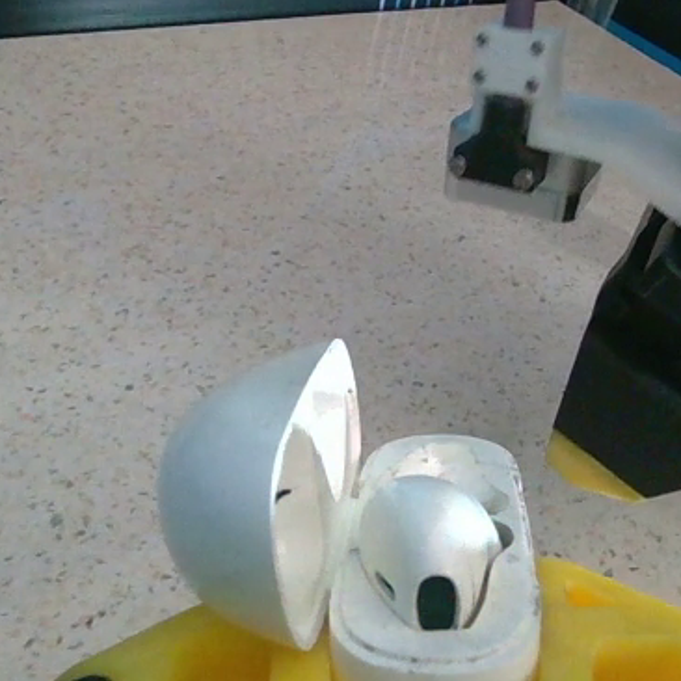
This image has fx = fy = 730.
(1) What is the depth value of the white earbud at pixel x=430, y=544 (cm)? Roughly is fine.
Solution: About 7cm
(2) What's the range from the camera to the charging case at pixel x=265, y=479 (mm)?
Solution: About 61mm
